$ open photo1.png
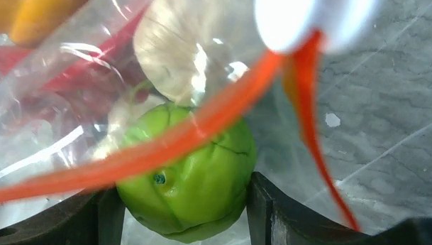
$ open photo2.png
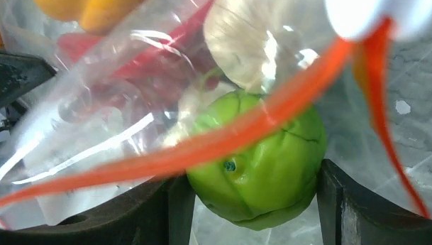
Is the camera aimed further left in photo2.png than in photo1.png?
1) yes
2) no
1
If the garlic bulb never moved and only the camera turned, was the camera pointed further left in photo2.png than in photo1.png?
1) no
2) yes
2
